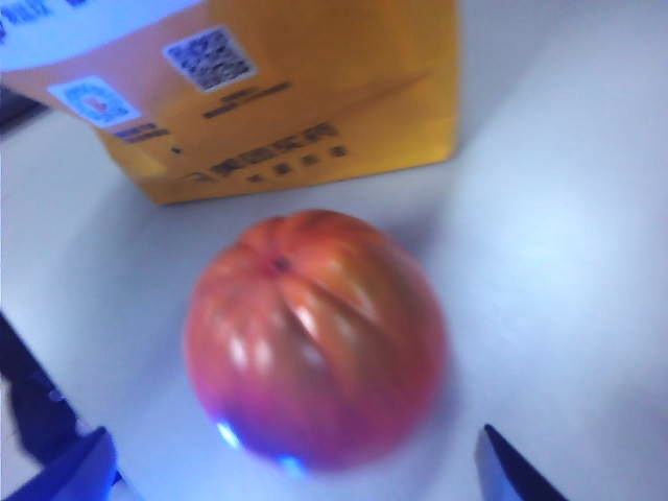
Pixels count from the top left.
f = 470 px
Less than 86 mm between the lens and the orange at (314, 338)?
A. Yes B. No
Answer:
B
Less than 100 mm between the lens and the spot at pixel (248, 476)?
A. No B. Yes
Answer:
A
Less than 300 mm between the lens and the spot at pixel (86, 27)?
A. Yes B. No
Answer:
A
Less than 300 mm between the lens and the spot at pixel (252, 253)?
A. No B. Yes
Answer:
B
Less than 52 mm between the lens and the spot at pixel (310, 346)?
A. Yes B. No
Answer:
B
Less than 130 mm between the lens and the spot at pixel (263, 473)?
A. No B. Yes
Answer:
A
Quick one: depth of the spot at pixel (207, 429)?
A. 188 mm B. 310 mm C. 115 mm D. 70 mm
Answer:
A
